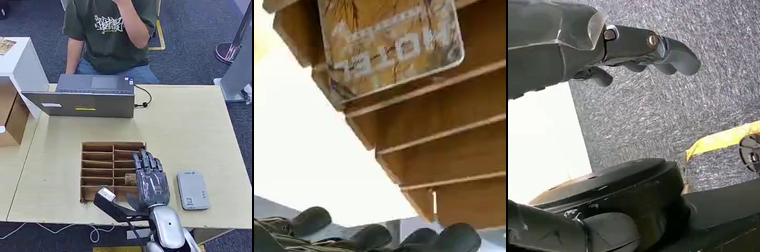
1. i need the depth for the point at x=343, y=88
Approx. 15.1 cm
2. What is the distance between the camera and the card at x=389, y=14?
Approx. 14.2 cm
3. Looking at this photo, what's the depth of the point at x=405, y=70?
Approx. 13.8 cm
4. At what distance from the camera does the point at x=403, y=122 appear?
Approx. 18.6 cm
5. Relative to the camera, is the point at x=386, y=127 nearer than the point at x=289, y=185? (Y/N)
Y
